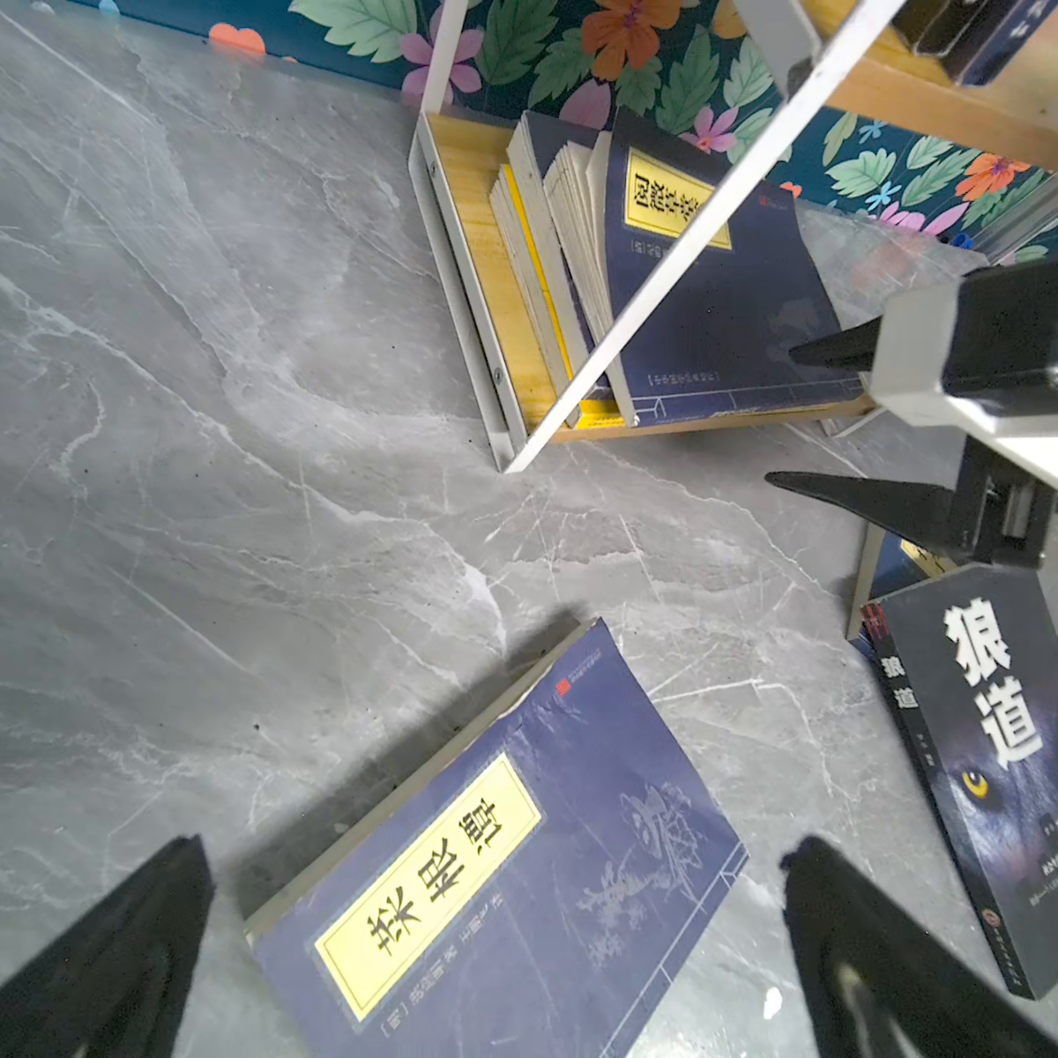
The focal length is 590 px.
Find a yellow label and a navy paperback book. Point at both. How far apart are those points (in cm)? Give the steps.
Yellow label: at (379, 938), depth ≈ 20.8 cm
Navy paperback book: at (708, 361), depth ≈ 29.7 cm
Difference in the image plane ≈ 26.0 cm
Depth difference = 29.7 − 20.8 = 8.9 cm
Total distance = √(difference in the image plane² + depth difference²) = √(26.0² + 8.9²) = 27.5 cm
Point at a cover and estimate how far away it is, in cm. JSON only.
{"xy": [509, 923], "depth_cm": 23.2}
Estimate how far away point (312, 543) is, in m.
0.265
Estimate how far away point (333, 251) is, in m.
0.327
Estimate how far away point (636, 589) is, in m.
0.325
